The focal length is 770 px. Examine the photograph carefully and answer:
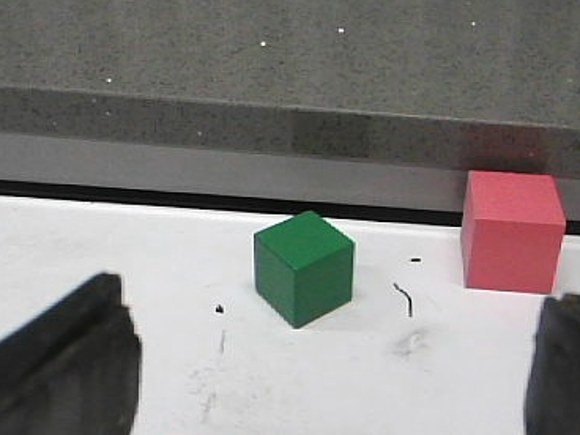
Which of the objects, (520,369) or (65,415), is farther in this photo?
(520,369)

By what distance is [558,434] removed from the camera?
0.344ft

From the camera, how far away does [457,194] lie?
1.901ft

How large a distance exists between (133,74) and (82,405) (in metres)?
0.52

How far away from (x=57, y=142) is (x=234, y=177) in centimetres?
13.6

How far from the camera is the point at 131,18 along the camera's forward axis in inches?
27.26

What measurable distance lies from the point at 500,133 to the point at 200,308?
0.24 m

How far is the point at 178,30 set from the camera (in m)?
0.67

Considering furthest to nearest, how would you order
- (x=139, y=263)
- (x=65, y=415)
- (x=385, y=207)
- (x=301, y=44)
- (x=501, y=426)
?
(x=301, y=44) → (x=385, y=207) → (x=139, y=263) → (x=501, y=426) → (x=65, y=415)

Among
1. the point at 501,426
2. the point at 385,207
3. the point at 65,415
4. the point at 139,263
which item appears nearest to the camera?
the point at 65,415

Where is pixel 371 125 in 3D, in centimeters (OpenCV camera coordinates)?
(5.9, -6.7, 55.5)

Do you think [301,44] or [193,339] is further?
[301,44]

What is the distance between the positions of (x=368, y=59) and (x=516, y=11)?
193 millimetres

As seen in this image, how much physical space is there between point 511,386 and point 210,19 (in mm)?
414

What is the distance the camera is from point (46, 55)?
625 millimetres

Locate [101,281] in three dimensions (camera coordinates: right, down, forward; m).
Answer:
(-0.025, 0.008, 0.107)

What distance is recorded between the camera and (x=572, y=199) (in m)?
0.57

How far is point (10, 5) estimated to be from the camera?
2.344 ft

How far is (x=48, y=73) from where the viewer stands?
1.961 feet

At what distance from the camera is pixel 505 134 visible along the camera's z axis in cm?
54.2

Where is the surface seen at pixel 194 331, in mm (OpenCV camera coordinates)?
(-60, 72, 506)

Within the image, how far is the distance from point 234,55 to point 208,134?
8.5cm

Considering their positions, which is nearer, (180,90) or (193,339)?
(193,339)
